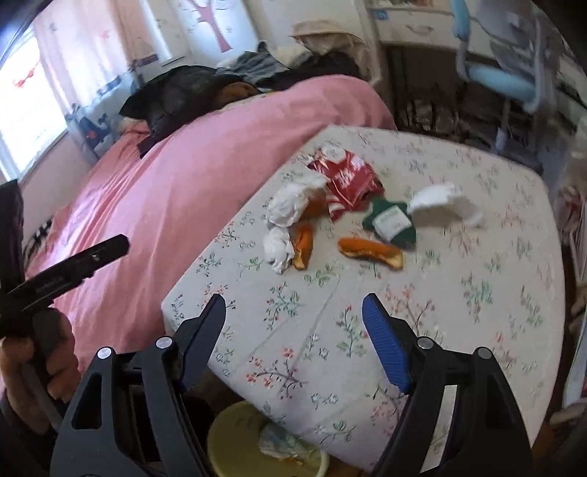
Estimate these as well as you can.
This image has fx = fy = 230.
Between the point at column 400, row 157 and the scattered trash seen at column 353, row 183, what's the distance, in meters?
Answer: 0.121 metres.
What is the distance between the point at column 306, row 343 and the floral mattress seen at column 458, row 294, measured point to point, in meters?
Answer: 0.165 metres.
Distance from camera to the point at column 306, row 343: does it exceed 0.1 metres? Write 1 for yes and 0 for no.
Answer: 1
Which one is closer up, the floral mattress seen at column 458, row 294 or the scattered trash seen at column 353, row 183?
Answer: The floral mattress.
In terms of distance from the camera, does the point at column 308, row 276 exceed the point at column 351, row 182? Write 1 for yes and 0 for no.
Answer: 0
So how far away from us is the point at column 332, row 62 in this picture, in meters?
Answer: 0.750 metres.
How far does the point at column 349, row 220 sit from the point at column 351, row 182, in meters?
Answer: 0.063 metres.
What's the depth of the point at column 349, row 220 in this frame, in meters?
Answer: 0.288 metres.
